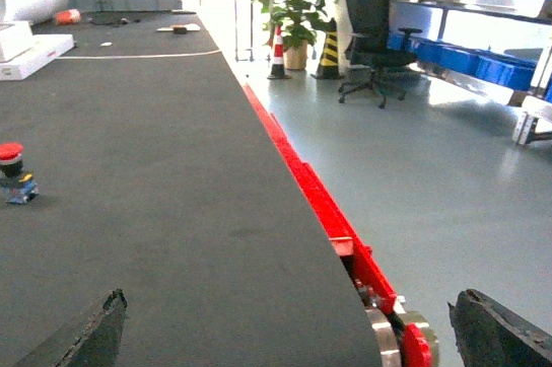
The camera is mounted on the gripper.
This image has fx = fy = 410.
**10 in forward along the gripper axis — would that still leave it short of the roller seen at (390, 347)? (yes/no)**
No

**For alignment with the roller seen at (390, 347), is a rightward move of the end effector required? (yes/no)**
Yes

